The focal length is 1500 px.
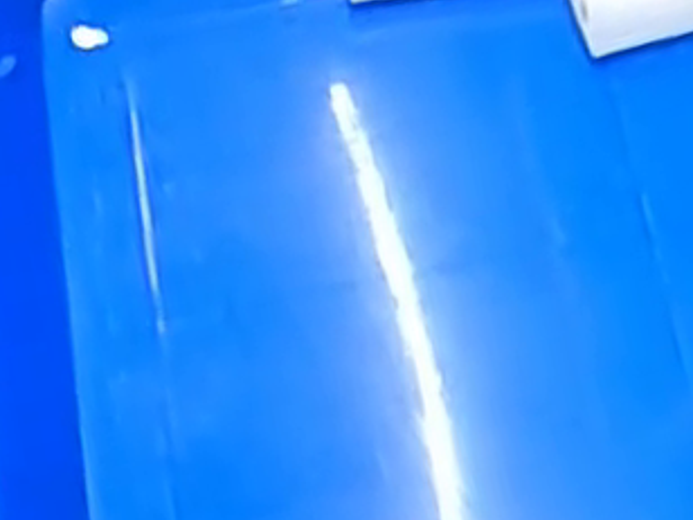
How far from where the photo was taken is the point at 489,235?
269mm

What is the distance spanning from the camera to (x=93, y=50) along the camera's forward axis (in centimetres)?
28.5

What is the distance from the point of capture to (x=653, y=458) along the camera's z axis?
0.818 feet

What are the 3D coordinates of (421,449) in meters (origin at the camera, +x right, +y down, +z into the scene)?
(0.013, 0.032, 0.250)

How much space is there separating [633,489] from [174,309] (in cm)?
8.4

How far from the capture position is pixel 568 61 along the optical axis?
0.283 m

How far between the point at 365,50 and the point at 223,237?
46mm

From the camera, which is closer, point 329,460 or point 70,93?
point 329,460

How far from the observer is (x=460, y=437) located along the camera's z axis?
25.0 centimetres

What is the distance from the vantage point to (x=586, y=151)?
0.275m

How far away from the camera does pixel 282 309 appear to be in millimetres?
262

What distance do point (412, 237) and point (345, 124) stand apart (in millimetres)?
25

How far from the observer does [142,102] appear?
0.917ft

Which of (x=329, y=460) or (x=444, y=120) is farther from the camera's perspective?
(x=444, y=120)

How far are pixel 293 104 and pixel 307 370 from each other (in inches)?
2.01

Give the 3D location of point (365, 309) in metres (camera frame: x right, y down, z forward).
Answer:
(0.003, 0.009, 0.261)

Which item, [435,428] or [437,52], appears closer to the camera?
[435,428]

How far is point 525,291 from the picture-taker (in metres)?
0.265

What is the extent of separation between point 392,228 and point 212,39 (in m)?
0.051

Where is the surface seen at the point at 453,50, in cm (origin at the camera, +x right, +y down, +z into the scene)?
(2.0, -4.0, 28.7)

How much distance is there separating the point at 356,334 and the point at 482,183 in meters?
0.038
